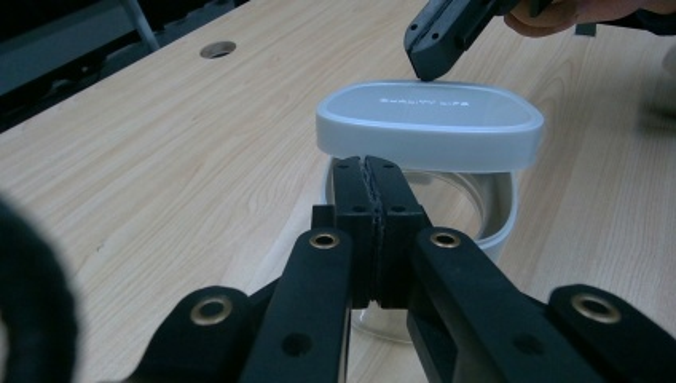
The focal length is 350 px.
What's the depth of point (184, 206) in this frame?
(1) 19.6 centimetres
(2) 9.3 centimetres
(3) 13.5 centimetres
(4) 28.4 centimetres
(4) 28.4 centimetres
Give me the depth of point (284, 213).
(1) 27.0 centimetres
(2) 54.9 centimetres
(1) 27.0 centimetres
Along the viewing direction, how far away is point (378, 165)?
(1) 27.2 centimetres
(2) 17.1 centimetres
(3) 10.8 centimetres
(3) 10.8 centimetres
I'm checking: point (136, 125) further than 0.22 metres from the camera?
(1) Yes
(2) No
(1) Yes
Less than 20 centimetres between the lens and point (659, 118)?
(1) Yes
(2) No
(2) No
